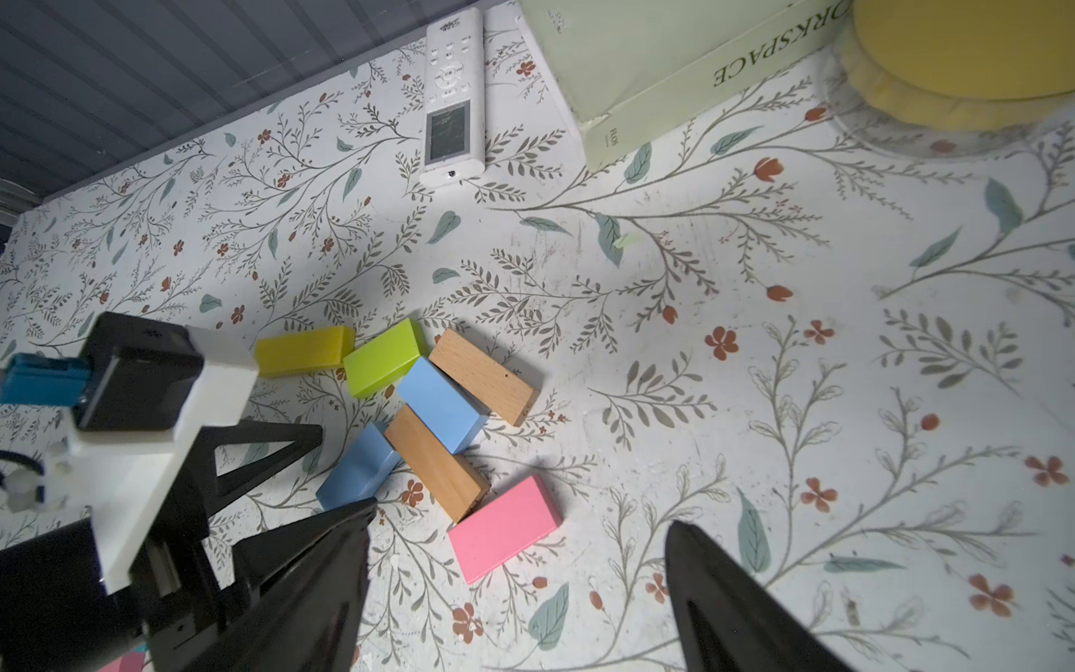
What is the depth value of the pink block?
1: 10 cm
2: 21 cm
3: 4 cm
2
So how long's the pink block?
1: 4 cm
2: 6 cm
2
